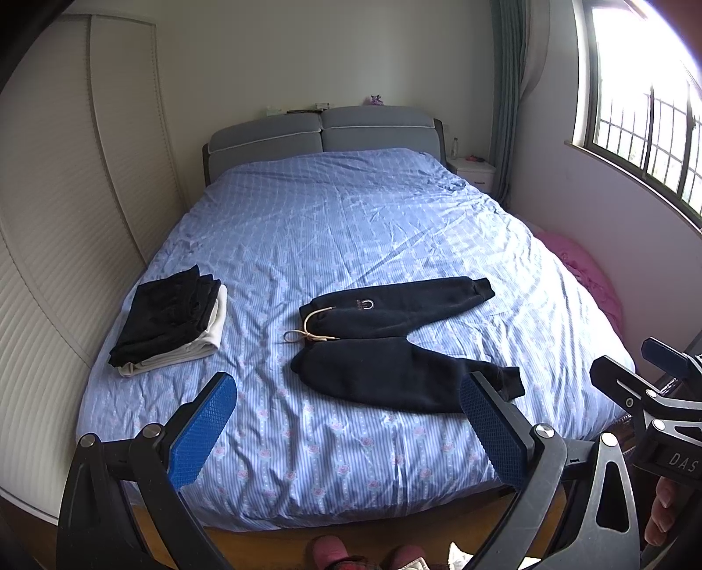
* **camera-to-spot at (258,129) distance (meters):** 1.71
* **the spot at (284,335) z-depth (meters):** 0.64
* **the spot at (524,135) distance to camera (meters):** 1.58
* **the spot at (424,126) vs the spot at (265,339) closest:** spot at (265,339)
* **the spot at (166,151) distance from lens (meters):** 1.78
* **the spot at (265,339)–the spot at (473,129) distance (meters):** 2.60
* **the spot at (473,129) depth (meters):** 2.01
